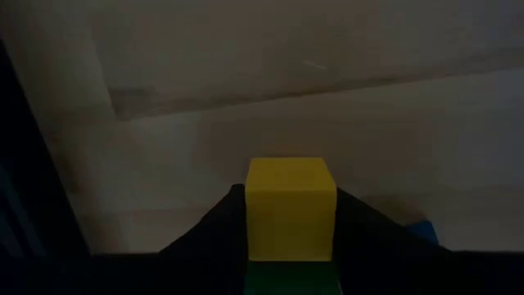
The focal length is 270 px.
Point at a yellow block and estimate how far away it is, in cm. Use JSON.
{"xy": [290, 183], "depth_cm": 9.1}
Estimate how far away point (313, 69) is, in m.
0.10
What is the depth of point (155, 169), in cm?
12.9
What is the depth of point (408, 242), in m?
0.06
